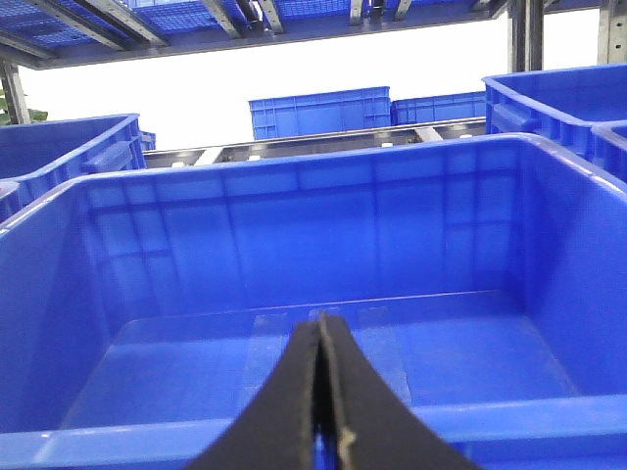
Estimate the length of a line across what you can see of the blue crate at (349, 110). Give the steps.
Actual span ~ 42.9 cm
Edge pixels: (252, 120), (389, 106)
Span in the image = sqrt((389 - 252)**2 + (120 - 106)**2) = 138 px
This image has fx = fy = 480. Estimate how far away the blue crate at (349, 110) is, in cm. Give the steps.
Depth = focal length * actual span / span in the image = 480 * 42.9 / 138 = 149.2 cm
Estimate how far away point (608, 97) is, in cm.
74.9
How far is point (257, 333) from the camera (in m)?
0.475
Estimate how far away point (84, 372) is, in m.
0.431
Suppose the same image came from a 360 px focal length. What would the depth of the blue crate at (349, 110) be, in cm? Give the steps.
Depth = focal length * actual span / span in the image = 360 * 42.9 / 138 = 111.9 cm
